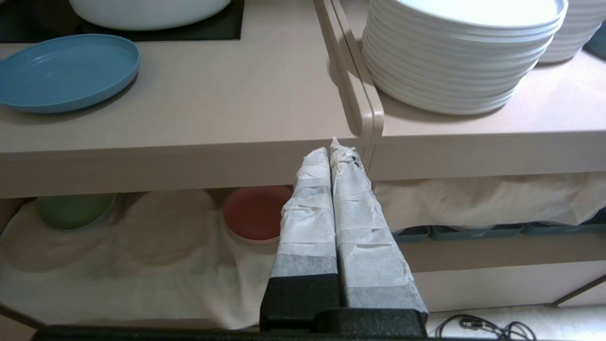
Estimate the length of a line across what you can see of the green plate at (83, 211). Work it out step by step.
Physical size ≈ 17.3 cm
Endpoints: (39, 214), (109, 210)
Size in the image = sqrt((109 - 39)^2 + (214 - 210)^2) = 70 px
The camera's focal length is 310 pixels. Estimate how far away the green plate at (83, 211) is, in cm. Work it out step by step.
Distance = focal length * physical size / size in the image = 310 * 17.3 / 70 = 76.6 cm
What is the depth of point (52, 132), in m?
0.369
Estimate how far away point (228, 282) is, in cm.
71.8
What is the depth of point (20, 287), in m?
0.673
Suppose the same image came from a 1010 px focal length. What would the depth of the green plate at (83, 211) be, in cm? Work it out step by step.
Distance = focal length * physical size / size in the image = 1010 * 17.3 / 70 = 249.6 cm
